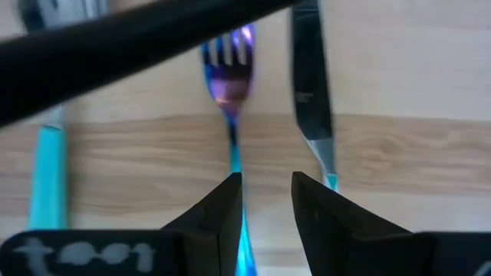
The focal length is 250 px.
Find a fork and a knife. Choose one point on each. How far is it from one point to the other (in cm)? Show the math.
Fork: pixel (227, 68), depth ≈ 12.5 cm
Knife: pixel (311, 81), depth ≈ 12.7 cm
Difference across the image ≈ 4.3 cm
Depth difference = 12.7 - 12.5 = 0.2 cm
Total distance = √(difference across the image² + depth difference²) = √(4.3² + 0.2²) = 4.3 cm
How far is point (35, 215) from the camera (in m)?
0.152
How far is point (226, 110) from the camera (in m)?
0.133
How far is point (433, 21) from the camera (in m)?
0.116
